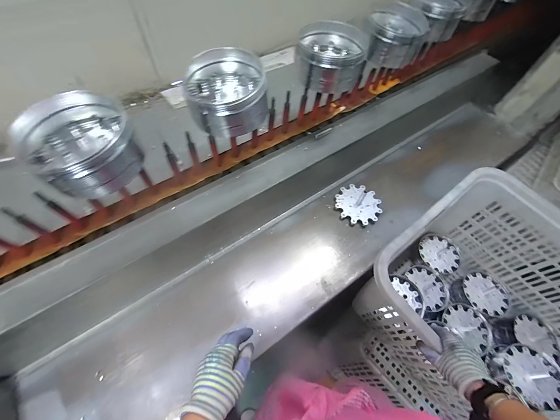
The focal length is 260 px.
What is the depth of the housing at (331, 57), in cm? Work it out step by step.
Endpoints: (294, 56), (367, 56)
Physical size ≈ 17.6 cm
Apparent size = 367 − 294 = 73 px
Distance = focal length × physical size ÷ apparent size = 260 × 17.6 ÷ 73 = 62.7 cm
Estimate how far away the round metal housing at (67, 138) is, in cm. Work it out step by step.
Endpoints: (9, 147), (141, 148)
Physical size ≈ 21.9 cm
Apparent size = √((141 − 9)² + (148 − 147)²) = 132 px
Distance = focal length × physical size ÷ apparent size = 260 × 21.9 ÷ 132 = 43.1 cm
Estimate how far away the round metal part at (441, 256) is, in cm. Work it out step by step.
Endpoints: (419, 254), (460, 254)
Physical size ≈ 16.5 cm
Apparent size = 460 − 419 = 41 px
Distance = focal length × physical size ÷ apparent size = 260 × 16.5 ÷ 41 = 104.6 cm
